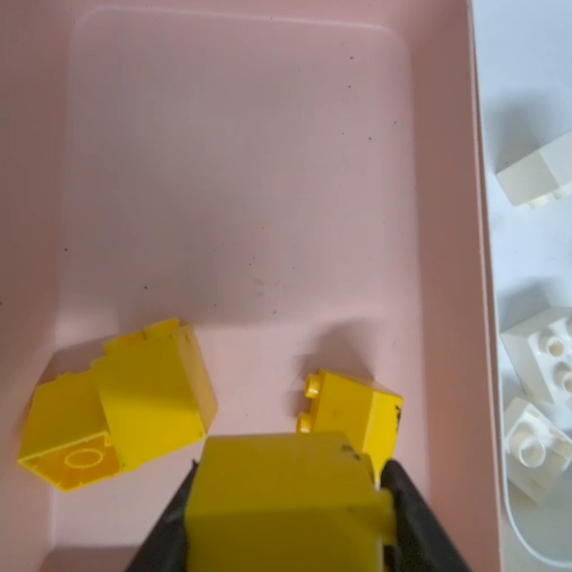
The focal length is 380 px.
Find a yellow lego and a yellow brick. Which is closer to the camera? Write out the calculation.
Yellow lego: at (289, 519), depth: about 7.1 cm
Yellow brick: at (66, 450), depth: about 13.8 cm
Compare the depths: 7.1 < 13.8
Closer to the camera: yellow lego
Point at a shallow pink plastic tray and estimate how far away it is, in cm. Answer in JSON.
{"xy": [234, 173], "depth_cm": 18.0}
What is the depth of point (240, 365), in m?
0.172
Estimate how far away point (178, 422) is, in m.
0.138
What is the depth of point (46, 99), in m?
0.160
